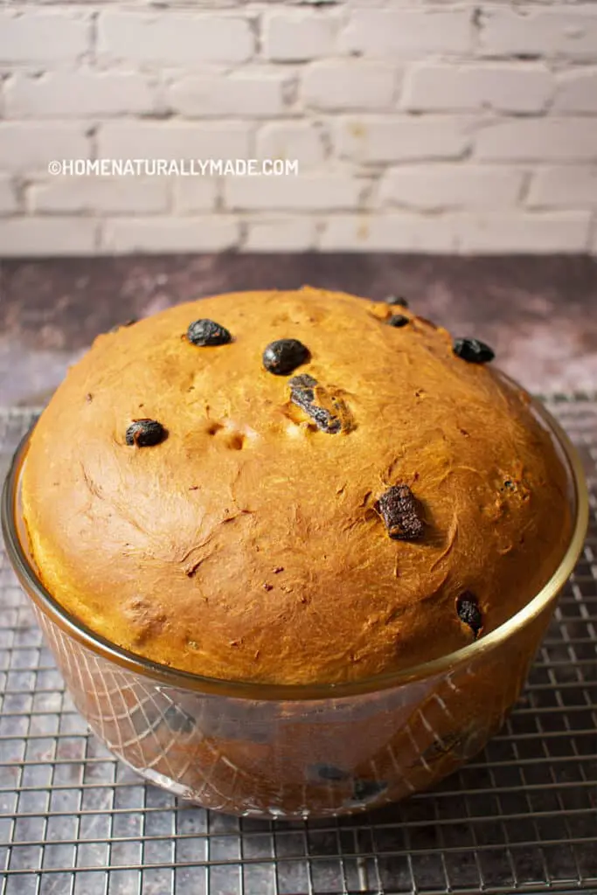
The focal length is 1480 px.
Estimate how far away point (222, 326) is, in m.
0.571
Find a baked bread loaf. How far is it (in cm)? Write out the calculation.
Pixel: (291, 489)
Edge pixels: (23, 481), (564, 498)
Apparent size = sqrt((564 - 23)^2 + (498 - 481)^2) = 541 px
True size: about 18.9 cm
Depth = focal length * true size / apparent size = 1480 * 18.9 / 541 = 51.7 cm
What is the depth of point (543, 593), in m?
0.513
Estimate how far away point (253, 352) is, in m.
0.556
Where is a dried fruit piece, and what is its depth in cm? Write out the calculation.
Pixel: (320, 404)
Edge pixels: (292, 378), (348, 430)
Apparent size = sqrt((348 - 292)^2 + (430 - 378)^2) = 76 px
True size: about 2.8 cm
Depth = focal length * true size / apparent size = 1480 * 2.8 / 76 = 54.5 cm
